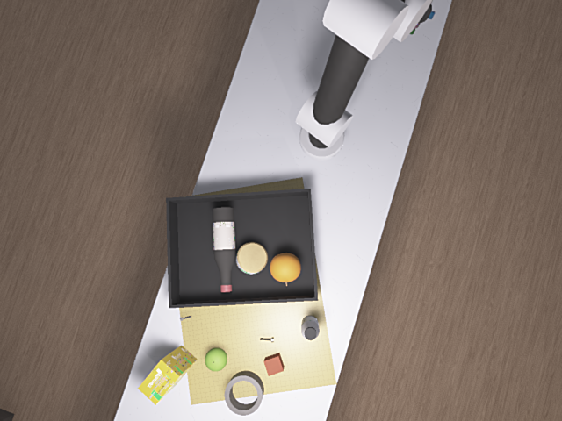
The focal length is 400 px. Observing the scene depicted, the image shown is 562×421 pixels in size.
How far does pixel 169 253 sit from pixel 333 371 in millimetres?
552

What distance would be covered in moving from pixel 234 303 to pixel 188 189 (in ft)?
3.349

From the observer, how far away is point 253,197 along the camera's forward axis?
3.735 ft

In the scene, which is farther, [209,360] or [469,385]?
[469,385]

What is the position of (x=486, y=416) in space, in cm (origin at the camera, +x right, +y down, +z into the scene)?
(90.6, 91.0, 176.1)

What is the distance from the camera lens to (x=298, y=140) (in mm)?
1178

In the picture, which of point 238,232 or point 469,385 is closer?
point 238,232

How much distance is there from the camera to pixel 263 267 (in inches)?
44.75

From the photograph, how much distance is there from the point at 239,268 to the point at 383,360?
102.9cm

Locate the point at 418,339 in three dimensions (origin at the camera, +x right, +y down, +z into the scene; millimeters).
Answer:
(626, 590, 1814)

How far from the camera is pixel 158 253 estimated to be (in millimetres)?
1932

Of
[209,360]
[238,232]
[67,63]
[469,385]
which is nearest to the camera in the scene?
[209,360]

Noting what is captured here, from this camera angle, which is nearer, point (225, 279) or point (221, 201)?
point (225, 279)

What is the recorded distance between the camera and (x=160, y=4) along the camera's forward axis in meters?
2.076

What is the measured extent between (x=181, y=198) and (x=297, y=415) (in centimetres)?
67.5

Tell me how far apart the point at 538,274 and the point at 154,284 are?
5.864 ft

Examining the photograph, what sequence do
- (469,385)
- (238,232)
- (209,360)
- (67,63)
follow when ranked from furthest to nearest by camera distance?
(67,63) → (469,385) → (238,232) → (209,360)

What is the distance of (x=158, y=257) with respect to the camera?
192.9 centimetres

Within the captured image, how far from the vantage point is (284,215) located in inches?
45.26

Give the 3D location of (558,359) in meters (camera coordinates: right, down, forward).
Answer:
(1.230, 0.661, 1.769)

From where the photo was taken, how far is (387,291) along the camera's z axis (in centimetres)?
184.6

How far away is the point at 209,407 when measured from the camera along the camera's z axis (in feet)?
3.639

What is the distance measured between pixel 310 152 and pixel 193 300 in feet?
1.769
